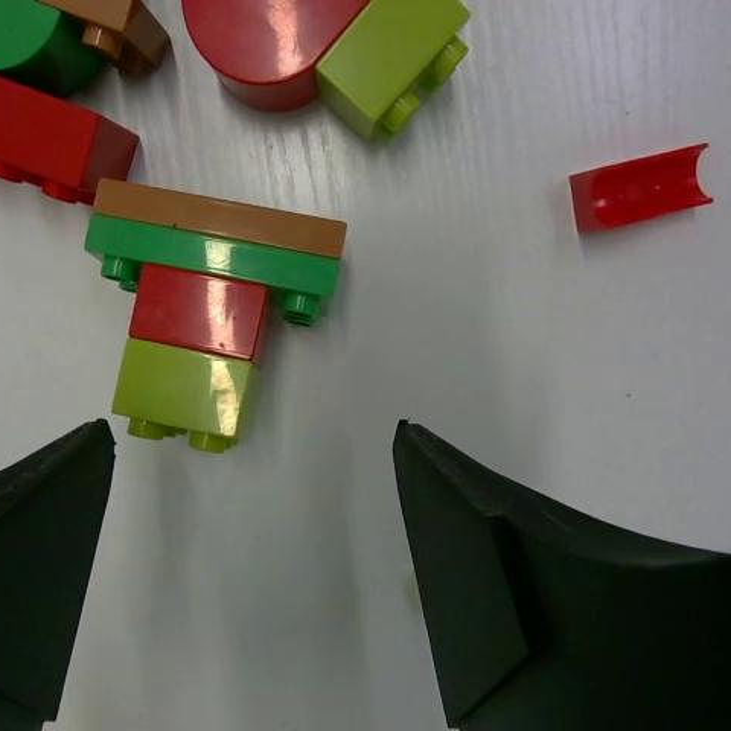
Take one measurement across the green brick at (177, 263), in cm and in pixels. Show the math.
True span: about 6.1 cm
Edge pixels: (86, 245), (331, 294)
Span in pixels = sqrt((331 - 86)^2 + (294 - 245)^2) = 250 px
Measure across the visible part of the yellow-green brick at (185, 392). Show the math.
True span: about 2.0 cm
Edge pixels: (178, 432), (194, 352)
Span in pixels = sqrt((194 - 178)^2 + (432 - 352)^2) = 82 px
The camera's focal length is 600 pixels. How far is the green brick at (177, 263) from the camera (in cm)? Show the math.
Depth = focal length * true span / span in pixels = 600 * 6.1 / 250 = 14.6 cm
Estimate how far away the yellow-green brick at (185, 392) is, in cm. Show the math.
Depth = focal length * true span / span in pixels = 600 * 2.0 / 82 = 14.6 cm
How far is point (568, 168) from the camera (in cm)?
16.5
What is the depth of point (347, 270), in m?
0.176
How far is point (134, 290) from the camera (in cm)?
16.0
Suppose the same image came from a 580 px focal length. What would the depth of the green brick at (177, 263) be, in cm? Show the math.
Depth = focal length * true span / span in pixels = 580 * 6.1 / 250 = 14.2 cm
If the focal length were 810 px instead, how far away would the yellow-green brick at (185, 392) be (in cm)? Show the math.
Depth = focal length * true span / span in pixels = 810 * 2.0 / 82 = 19.8 cm
